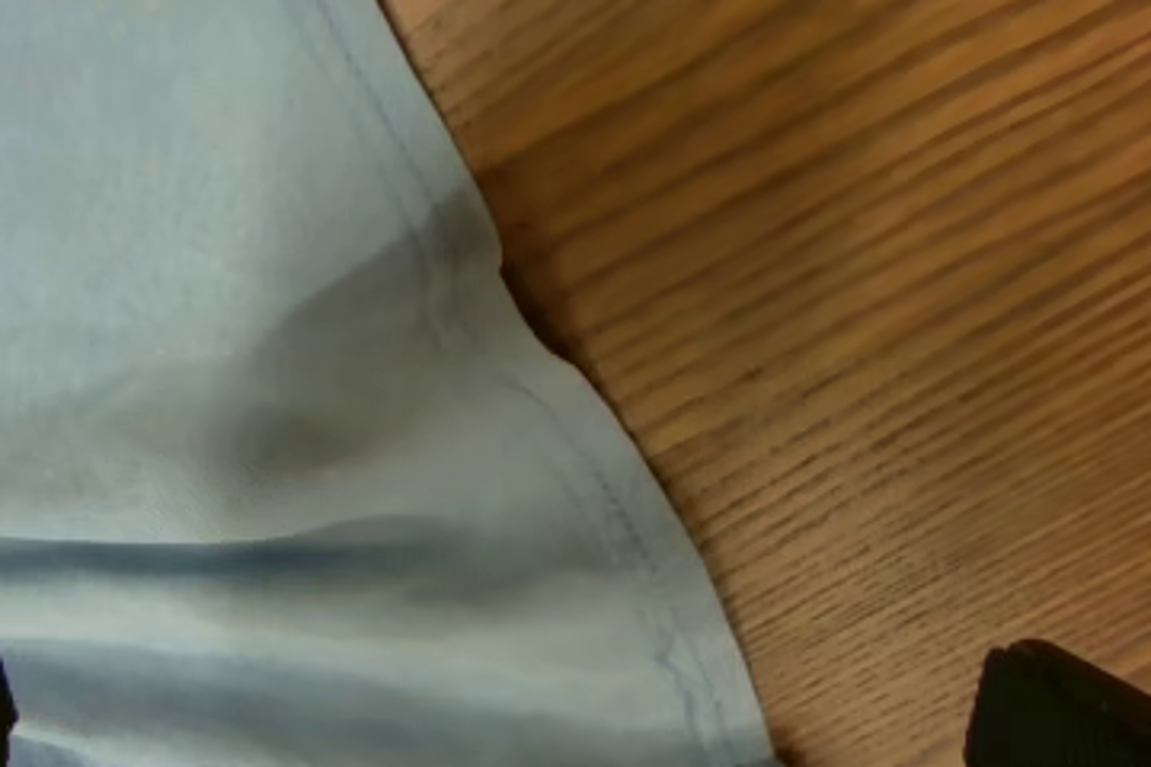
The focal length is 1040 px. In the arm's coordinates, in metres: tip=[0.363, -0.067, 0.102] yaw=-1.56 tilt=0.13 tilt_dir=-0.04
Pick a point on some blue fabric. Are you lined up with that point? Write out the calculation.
Blue fabric: at (4, 337)
Where the gripper would land: (488, 321)
Error right in the picture ≈ -0.096 m
Error up in the picture ≈ -0.004 m
Picture right, in the arm's axes = (cos(yaw), sin(yaw)) = (cos(-1.56), sin(-1.56)) = (0.011, -1.000)
Picture up, in the arm's axes = (-sin(yaw), cos(yaw)) = (1.000, 0.011)
Move = error right × picture right + error up × picture up = -0.096 × (0.011, -1.000) + (-0.004) × (1.000, 0.011) = (-0.005, 0.096) m
New position = tip + move = (0.363, -0.067) + (-0.005, 0.096) = (0.358, 0.029) m
Length of the move = √((-0.005)² + 0.096²) = 0.096 m
Lined up (within 0.02 m)? 0.096 ≥ 0.02, so no
